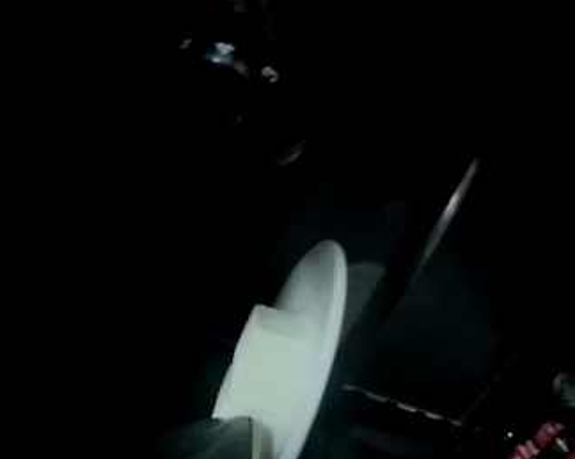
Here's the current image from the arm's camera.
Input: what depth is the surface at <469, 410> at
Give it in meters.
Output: 0.30 metres.
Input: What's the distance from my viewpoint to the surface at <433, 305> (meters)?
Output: 0.29 metres.
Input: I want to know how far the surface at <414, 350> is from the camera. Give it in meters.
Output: 0.30 metres.
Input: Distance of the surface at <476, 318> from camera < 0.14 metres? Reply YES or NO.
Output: NO.
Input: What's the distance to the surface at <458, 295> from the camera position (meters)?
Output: 0.28 metres.
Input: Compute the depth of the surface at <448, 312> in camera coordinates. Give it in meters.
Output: 0.29 metres.
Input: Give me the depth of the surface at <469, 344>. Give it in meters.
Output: 0.29 metres.
